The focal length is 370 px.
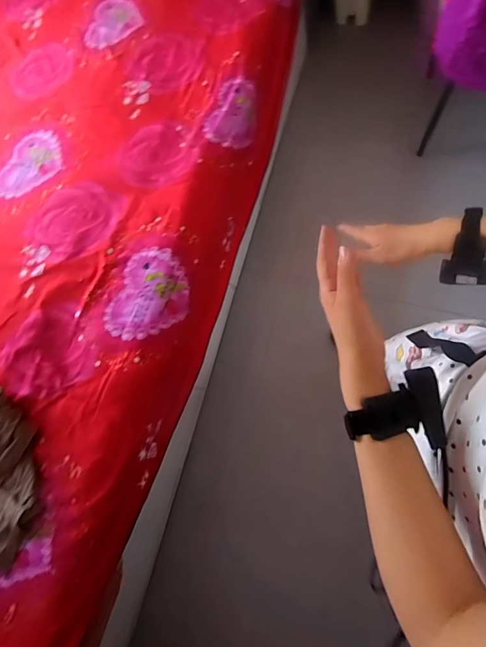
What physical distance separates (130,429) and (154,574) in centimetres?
85.6

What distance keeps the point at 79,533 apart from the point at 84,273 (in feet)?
1.943

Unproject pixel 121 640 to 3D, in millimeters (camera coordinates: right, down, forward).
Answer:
(-321, 865, 1318)

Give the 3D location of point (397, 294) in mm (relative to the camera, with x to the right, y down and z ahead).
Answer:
(567, -123, 1275)

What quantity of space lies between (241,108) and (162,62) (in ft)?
1.069

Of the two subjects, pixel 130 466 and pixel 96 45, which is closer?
pixel 130 466

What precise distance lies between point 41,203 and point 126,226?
0.276m

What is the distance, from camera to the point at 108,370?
99.7cm

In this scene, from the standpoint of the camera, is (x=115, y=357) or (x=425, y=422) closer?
(x=425, y=422)

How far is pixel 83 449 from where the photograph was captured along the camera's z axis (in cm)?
97.6

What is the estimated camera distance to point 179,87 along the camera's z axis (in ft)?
3.732

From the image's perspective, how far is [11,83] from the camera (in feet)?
4.254

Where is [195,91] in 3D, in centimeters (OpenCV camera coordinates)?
(-14.4, -74.0, 107.5)

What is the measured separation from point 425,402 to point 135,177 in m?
1.005

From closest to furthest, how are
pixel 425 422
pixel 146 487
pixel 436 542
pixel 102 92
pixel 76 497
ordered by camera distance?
1. pixel 436 542
2. pixel 425 422
3. pixel 76 497
4. pixel 146 487
5. pixel 102 92

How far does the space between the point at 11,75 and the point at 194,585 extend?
1999mm

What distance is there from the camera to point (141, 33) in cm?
120.7

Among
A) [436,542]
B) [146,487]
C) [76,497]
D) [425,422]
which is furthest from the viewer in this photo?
[146,487]

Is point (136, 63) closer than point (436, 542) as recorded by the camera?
No

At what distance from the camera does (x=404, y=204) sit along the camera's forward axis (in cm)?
155.0

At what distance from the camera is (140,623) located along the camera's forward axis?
140.7 cm

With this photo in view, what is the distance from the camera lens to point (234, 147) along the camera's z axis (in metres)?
1.058

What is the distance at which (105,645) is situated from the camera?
1310mm
